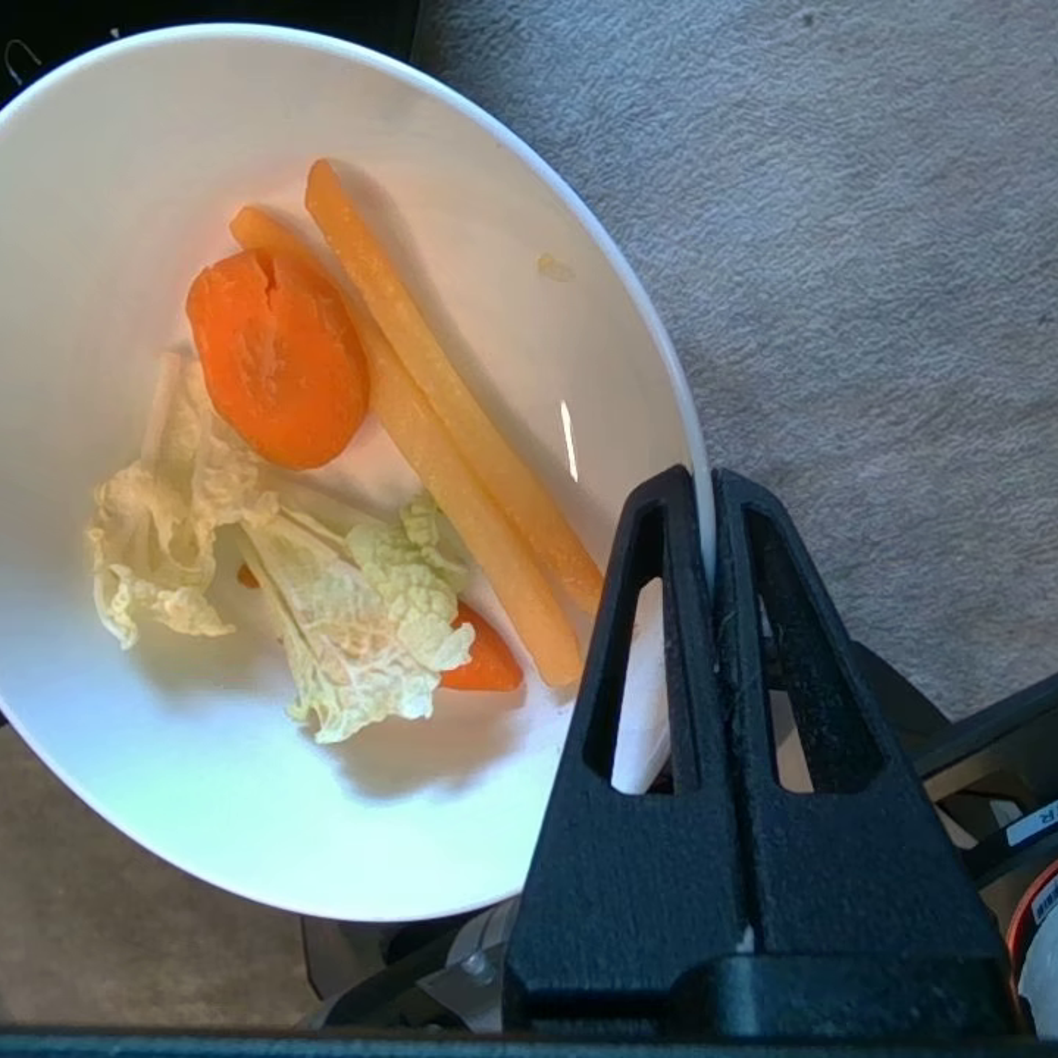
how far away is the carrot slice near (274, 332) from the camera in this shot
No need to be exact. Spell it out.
Fifteen centimetres.
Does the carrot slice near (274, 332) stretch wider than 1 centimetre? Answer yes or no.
Yes.
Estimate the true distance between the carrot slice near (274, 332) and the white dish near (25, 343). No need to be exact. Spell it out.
Four centimetres.
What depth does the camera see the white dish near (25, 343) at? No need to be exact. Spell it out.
Fourteen centimetres.
